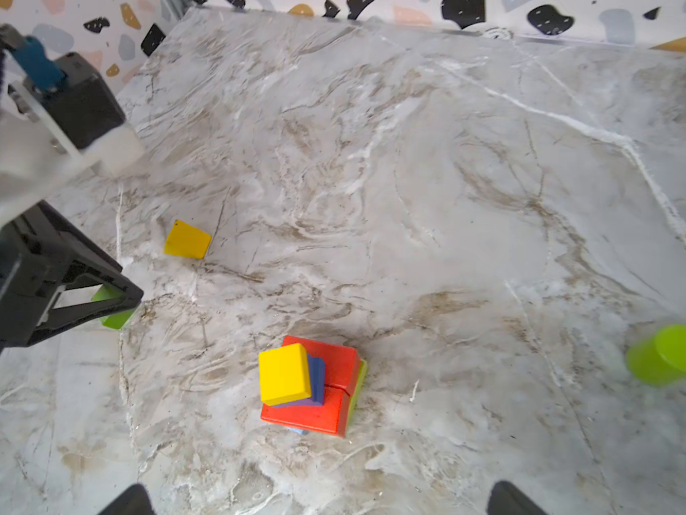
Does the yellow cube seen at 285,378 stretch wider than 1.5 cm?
Yes.
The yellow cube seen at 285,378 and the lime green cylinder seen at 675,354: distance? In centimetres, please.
24.4 cm.
